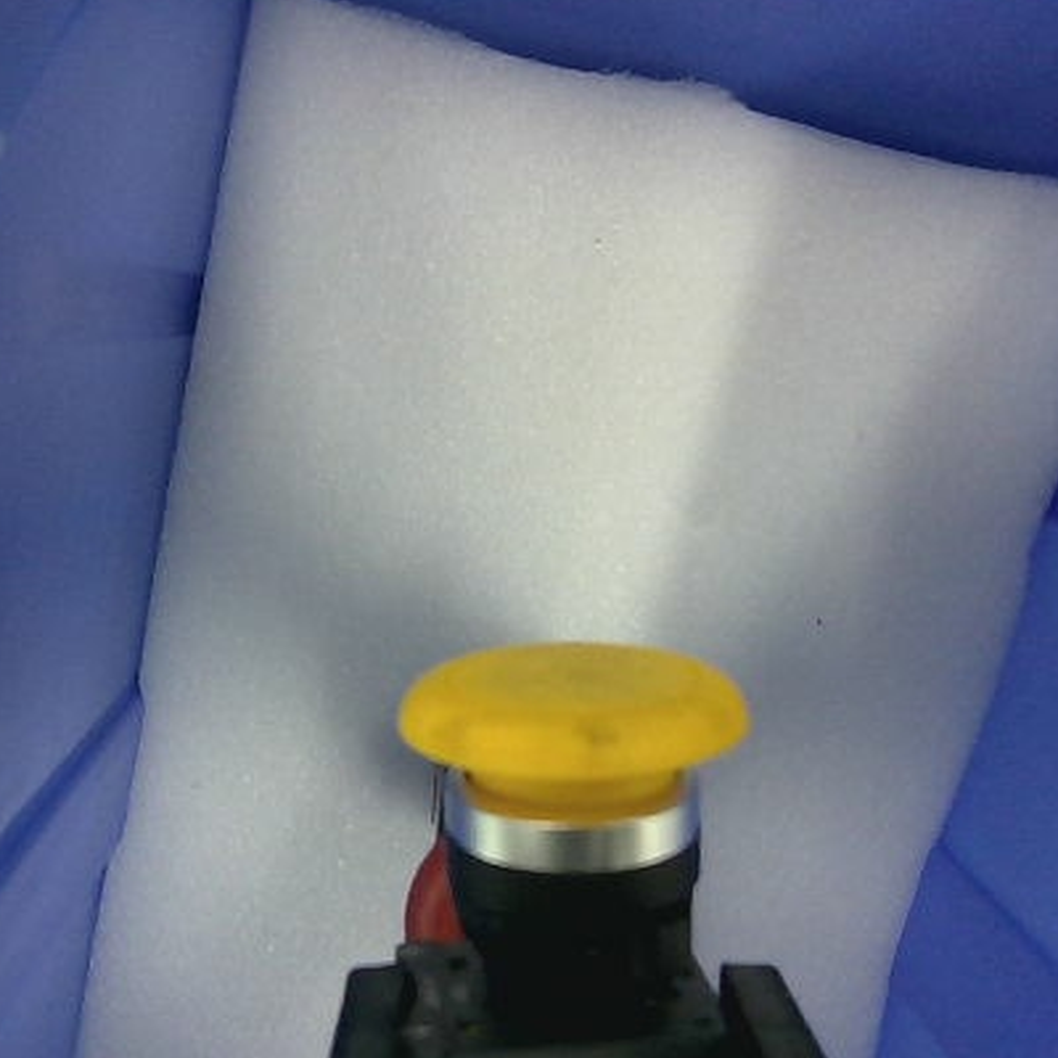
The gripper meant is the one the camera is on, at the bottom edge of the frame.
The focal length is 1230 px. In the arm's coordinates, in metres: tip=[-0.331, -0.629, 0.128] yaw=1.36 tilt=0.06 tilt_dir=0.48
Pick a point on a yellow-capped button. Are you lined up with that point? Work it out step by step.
Yellow-capped button: at (580, 733)
Going straight down, the gripper lands at: (561, 1038)
Offset right in the image ≈ 0.002 m
Offset up in the image ≈ 0.041 m
Image right, in the arm's axes = (cos(yaw), sin(yaw)) = (cos(1.36), sin(1.36)) = (0.209, 0.978)
Image up, in the arm's axes = (-sin(yaw), cos(yaw)) = (-0.978, 0.209)
Move = offset right · image right + offset up · image up = 0.002 · (0.209, 0.978) + 0.041 · (-0.978, 0.209) = (-0.040, 0.011) m
Goal = tip + move = (-0.331, -0.629) + (-0.040, 0.011) = (-0.371, -0.618) m
Length of the move = √((-0.040)² + 0.011²) = 0.041 m
Lined up (within 0.02 m)? 0.041 ≥ 0.02, so no
